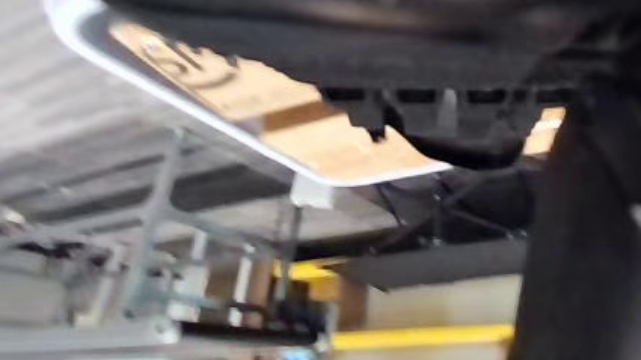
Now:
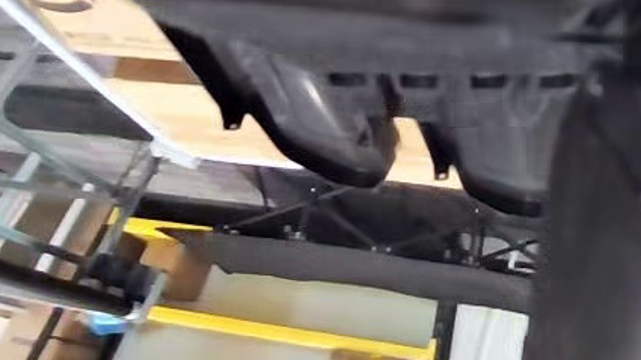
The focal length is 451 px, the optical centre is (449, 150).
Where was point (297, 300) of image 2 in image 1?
[451, 301]
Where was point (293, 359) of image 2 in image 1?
[463, 356]
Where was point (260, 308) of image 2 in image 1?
[420, 316]
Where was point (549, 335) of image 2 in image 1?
on the gripper
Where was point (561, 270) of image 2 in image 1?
on the gripper
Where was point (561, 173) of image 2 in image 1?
on the gripper
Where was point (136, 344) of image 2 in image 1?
out of view
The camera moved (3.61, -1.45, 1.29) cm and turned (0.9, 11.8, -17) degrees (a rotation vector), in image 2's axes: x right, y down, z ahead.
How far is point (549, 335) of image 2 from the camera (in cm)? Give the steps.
In image 1: it moves with the camera, so can't triangulate
Depth by eye ≈ 6.2 cm
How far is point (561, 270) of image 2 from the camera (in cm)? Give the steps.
In image 1: it moves with the camera, so can't triangulate
Depth by eye ≈ 5.8 cm
